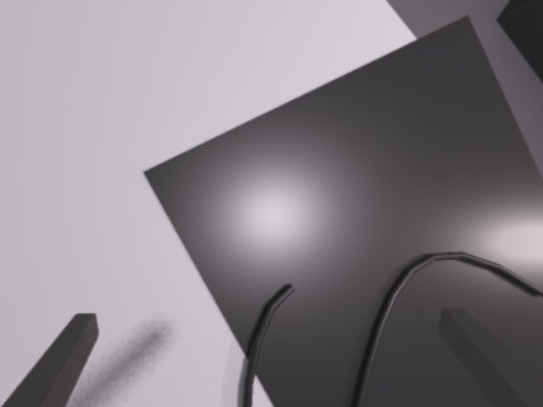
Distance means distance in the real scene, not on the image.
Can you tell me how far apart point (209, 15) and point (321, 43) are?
7.9 cm

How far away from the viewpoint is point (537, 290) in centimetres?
32.3

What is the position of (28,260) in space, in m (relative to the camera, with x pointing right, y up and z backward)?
(-0.117, -0.027, -0.178)

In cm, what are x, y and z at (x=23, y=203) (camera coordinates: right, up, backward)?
(-12.1, 0.0, -18.0)

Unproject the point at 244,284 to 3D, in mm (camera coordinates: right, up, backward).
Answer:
(-16, -47, -224)

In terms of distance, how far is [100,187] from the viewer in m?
0.196

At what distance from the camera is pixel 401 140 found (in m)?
0.287

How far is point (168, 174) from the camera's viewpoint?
21.1 centimetres

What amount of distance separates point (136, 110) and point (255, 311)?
0.132 m

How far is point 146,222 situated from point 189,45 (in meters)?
0.107

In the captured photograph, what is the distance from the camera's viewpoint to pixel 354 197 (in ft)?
0.866

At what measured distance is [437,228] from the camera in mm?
292

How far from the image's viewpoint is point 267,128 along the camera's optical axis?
0.241 metres

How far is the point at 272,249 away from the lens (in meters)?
0.234

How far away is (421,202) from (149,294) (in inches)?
7.87

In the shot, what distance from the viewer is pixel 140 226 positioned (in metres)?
0.203
